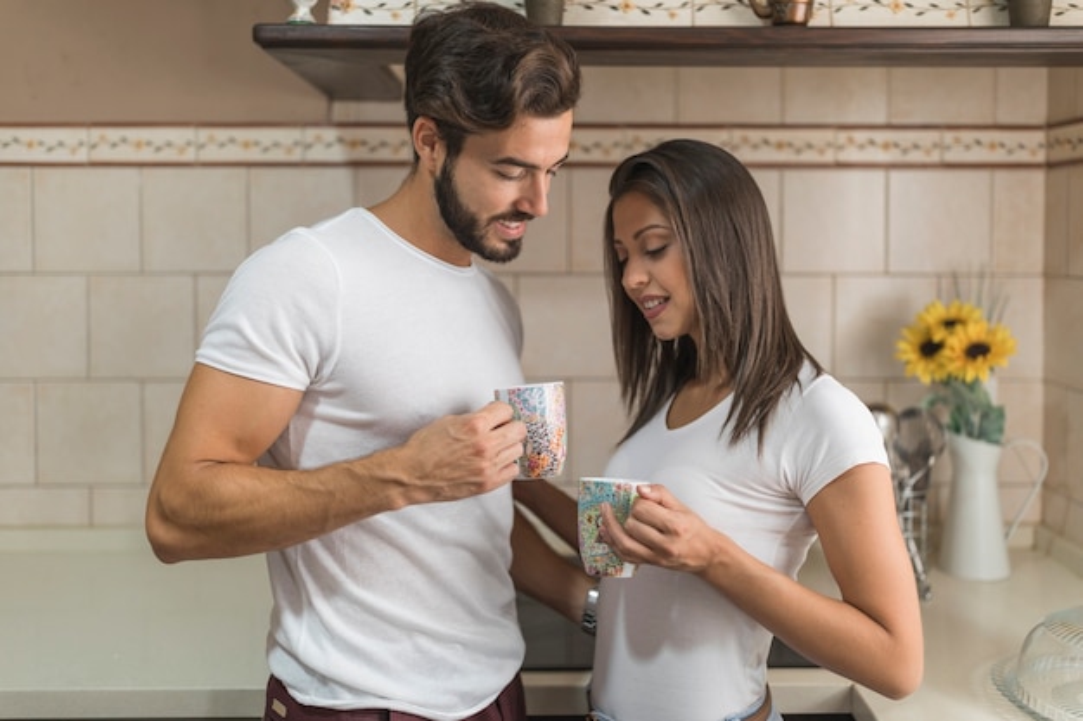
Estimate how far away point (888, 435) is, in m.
1.874
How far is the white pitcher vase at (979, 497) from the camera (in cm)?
187.2
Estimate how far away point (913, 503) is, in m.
1.910
